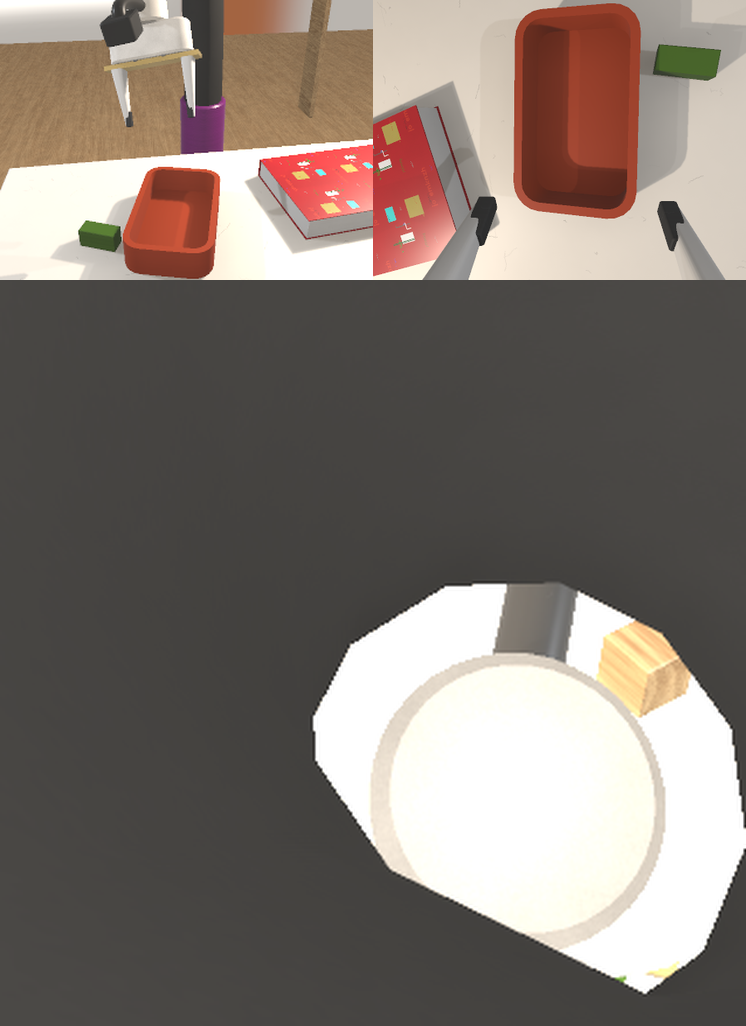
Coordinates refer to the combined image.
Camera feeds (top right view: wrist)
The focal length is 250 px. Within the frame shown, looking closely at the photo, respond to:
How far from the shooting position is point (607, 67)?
0.214m

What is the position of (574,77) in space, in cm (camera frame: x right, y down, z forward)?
(1.5, -5.6, 22.3)

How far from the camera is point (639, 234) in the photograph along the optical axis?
22.3cm

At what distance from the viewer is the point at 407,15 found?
0.272 meters

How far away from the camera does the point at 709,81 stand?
0.195 m

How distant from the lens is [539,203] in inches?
8.20

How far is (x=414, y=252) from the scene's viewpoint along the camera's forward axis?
0.851ft

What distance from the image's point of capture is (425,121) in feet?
0.827

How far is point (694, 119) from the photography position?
7.90 inches

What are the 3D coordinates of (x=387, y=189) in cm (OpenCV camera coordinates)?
(-16.7, 4.7, 26.2)

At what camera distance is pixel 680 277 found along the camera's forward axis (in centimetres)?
21.6

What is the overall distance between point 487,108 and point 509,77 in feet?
0.126

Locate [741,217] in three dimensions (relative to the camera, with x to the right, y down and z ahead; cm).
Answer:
(14.5, 6.1, 19.8)
